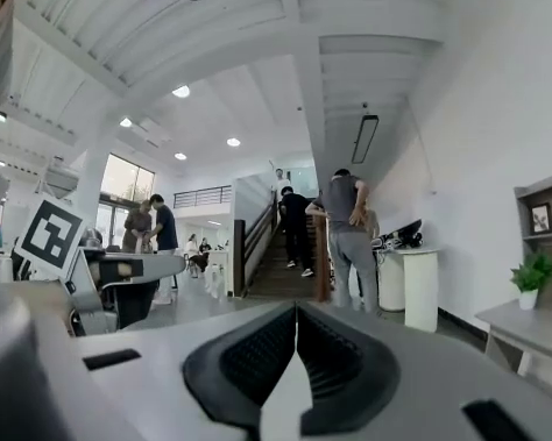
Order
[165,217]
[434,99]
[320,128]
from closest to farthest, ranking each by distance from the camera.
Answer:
[434,99] < [320,128] < [165,217]

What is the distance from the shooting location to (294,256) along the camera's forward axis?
3322 mm

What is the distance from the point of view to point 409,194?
6.100 feet

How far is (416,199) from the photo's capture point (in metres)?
1.684

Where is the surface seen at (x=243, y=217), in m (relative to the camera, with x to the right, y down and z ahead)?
(-0.572, -0.062, 3.121)

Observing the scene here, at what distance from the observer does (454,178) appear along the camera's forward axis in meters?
0.982

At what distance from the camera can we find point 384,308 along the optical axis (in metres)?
1.619

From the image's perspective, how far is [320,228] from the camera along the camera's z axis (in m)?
2.461

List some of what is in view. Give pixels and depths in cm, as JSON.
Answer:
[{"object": "white pedestal", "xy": [420, 284], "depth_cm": 102.5}]

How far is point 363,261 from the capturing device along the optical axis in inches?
55.01

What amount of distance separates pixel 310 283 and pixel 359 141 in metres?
2.258

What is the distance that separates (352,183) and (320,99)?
3.086 feet

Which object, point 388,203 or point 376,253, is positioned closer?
point 376,253

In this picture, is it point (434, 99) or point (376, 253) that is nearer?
point (434, 99)

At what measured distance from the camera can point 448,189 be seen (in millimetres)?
1072

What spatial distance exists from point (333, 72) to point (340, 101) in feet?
1.449

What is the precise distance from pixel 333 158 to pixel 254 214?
6.273 ft

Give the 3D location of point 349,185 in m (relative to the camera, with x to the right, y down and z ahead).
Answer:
(0.677, -0.324, 1.505)
